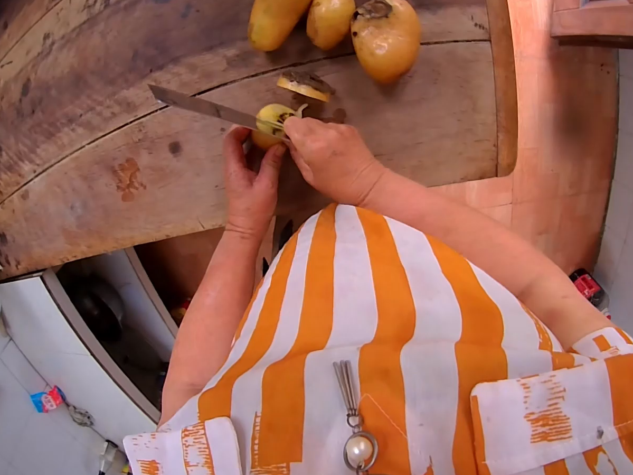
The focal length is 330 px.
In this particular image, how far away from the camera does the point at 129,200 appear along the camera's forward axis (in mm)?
460

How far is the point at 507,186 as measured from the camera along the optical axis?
1.091 m

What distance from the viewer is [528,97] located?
90.8 cm

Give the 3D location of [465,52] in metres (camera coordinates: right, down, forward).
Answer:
(0.176, -0.232, 0.323)

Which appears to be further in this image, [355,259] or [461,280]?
[355,259]

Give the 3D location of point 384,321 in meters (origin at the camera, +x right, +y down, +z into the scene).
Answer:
(0.038, 0.048, 0.177)

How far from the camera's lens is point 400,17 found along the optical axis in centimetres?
26.8

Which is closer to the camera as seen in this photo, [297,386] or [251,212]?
[297,386]

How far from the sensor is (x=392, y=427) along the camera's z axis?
4.85 inches

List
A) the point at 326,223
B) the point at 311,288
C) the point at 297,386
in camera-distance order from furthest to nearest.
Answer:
the point at 326,223
the point at 311,288
the point at 297,386

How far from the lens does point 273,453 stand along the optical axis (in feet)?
0.408

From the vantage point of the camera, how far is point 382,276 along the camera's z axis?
212mm

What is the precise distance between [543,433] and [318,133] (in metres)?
0.291

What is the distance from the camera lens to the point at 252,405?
0.145m

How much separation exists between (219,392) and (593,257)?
1.751 meters

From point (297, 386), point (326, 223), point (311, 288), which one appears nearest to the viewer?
point (297, 386)

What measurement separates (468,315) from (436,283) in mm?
38

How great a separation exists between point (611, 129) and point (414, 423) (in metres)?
1.524

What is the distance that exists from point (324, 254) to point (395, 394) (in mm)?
145

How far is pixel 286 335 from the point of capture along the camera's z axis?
0.644 feet

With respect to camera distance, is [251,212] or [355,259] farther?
[251,212]

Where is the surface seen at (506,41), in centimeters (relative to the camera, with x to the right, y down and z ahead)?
(23.1, -25.5, 30.6)

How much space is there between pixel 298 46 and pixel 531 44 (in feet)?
3.360
